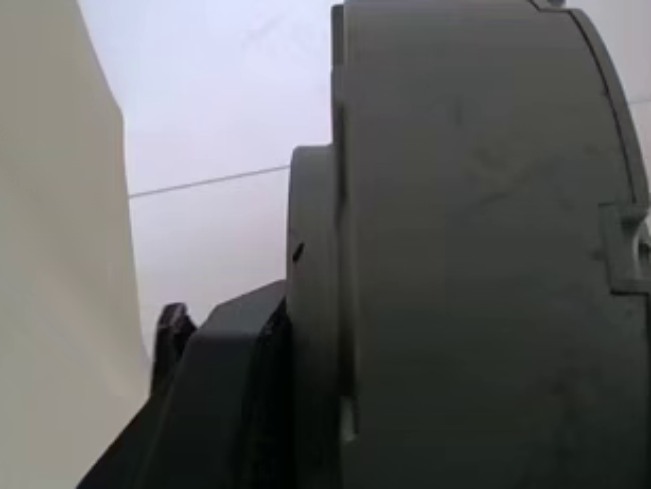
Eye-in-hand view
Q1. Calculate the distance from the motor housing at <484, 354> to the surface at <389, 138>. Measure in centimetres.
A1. 2.5 centimetres

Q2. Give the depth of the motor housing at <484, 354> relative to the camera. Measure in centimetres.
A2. 7.8 centimetres

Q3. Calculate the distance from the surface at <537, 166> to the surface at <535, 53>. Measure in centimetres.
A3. 1.7 centimetres

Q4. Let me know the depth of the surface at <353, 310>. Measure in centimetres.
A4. 7.9 centimetres

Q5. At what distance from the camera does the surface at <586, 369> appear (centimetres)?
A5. 7.7 centimetres

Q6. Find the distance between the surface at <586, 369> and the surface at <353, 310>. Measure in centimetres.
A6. 2.3 centimetres

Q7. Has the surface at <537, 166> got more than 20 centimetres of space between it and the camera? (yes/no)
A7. No

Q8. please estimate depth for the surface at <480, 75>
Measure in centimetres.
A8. 9.3 centimetres

